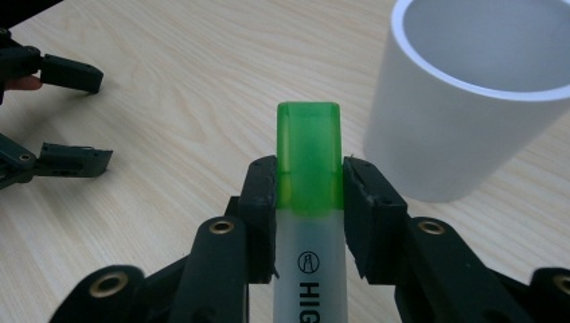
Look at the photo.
Who's closer to the camera, the white upright cup at column 463, row 101 or the spot at column 253, row 63? -> the white upright cup at column 463, row 101
i need the depth for the green-capped highlighter at column 308, row 151 -> 0.093 m
am i right that the spot at column 500, row 230 is further from camera than the spot at column 451, row 232 -> yes
Find the depth of the spot at column 293, row 135. -> 0.095 m
the spot at column 343, row 229 further from lens than the spot at column 430, row 43 -> no
